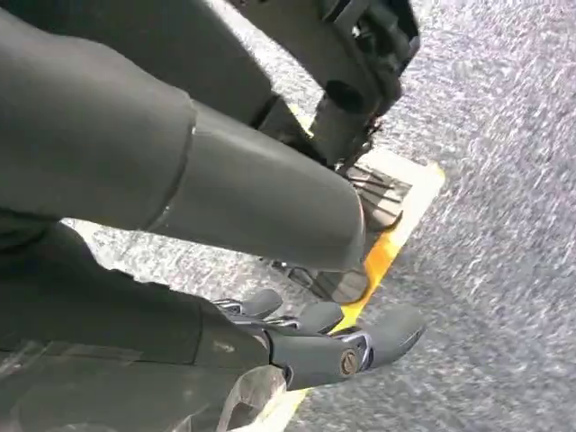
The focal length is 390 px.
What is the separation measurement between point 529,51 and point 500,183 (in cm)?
27.8

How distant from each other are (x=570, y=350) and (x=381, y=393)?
0.33m

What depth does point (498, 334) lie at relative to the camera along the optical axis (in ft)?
2.12

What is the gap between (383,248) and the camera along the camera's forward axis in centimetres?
71.8

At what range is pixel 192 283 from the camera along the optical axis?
79.3 cm

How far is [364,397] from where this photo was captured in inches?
26.59

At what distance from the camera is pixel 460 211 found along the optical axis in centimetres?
69.9

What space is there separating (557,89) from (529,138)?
0.371 feet

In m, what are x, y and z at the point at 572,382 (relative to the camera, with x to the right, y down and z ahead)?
(0.468, 0.274, 0.596)

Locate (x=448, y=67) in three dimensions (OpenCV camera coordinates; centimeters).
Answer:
(32.5, -30.2, 76.3)

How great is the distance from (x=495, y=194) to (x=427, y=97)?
0.771 feet

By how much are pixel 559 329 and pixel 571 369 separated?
6.4cm

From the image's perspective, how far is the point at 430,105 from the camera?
2.475ft

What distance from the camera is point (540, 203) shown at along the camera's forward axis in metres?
0.67

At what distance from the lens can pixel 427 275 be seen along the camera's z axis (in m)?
0.69

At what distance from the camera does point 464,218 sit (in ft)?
2.28

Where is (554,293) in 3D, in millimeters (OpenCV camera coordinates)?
(463, 135, 636)

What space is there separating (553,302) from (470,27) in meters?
0.56
